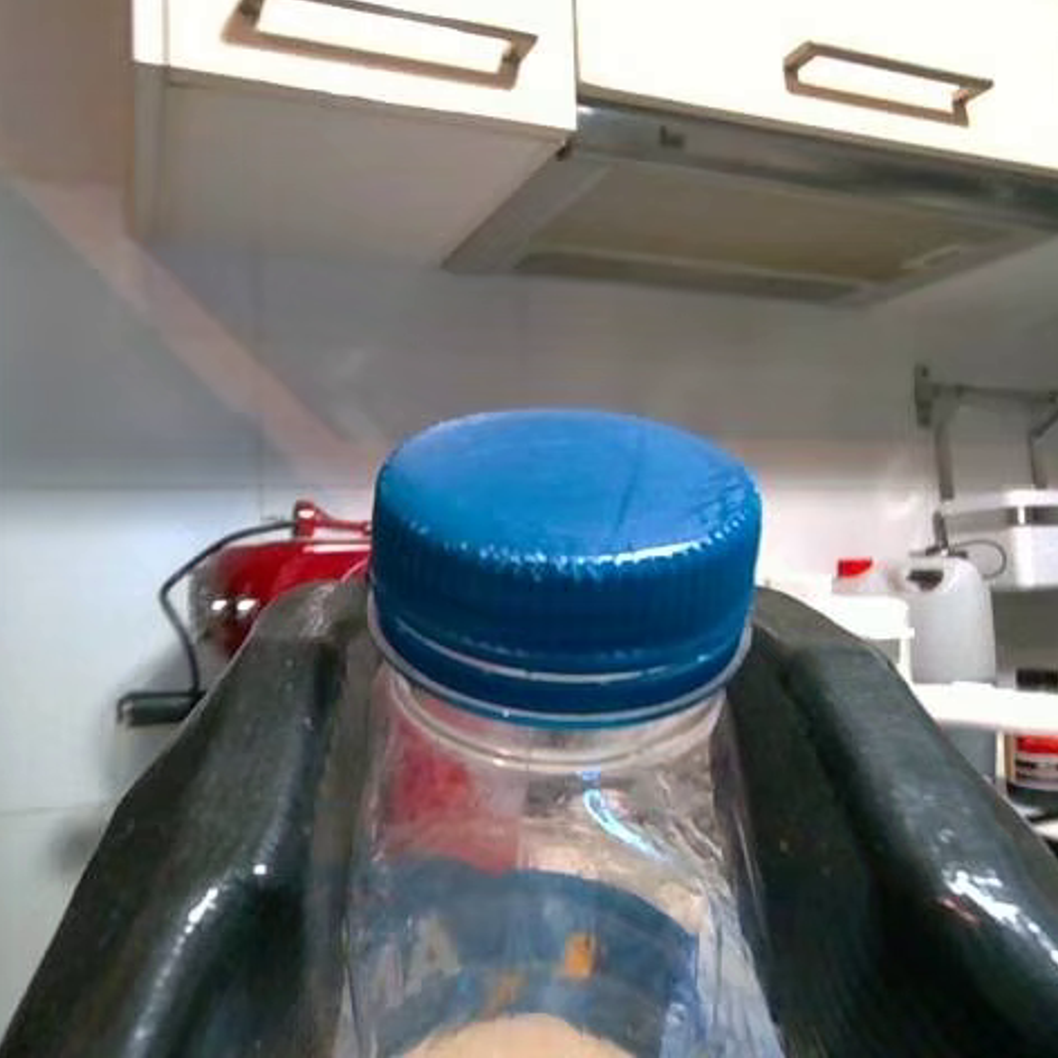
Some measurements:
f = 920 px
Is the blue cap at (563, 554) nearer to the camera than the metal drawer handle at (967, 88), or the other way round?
The blue cap
